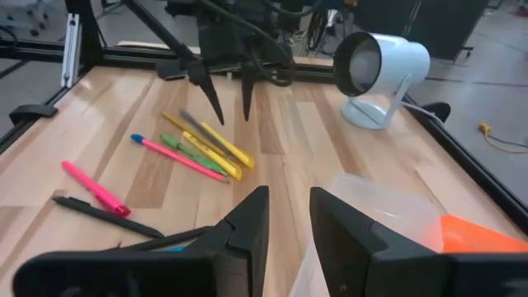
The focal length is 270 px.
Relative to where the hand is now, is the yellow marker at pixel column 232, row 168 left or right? left
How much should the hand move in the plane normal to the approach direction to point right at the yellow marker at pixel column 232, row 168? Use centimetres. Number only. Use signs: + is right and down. (-5.8, 10.5)
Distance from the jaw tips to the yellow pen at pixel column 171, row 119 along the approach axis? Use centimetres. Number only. 37.2
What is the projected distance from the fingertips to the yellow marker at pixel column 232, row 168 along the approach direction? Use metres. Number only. 0.257
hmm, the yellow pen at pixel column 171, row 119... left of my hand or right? left
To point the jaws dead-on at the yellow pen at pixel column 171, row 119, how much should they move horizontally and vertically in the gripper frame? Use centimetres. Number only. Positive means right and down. (-17.9, 6.1)
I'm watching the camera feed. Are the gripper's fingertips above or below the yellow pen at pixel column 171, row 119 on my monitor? below
